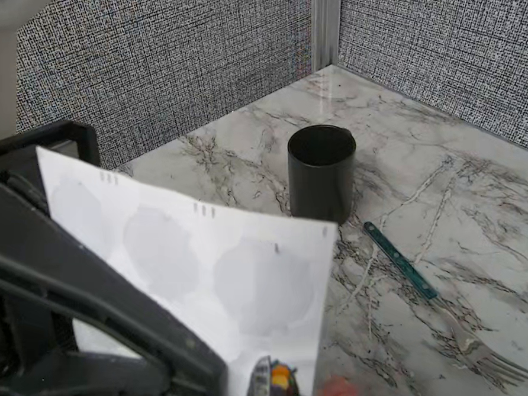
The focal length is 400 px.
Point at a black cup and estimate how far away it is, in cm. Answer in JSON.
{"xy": [321, 146], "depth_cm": 52.0}
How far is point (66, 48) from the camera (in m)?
0.626
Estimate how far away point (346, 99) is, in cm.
75.9
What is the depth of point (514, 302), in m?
0.413
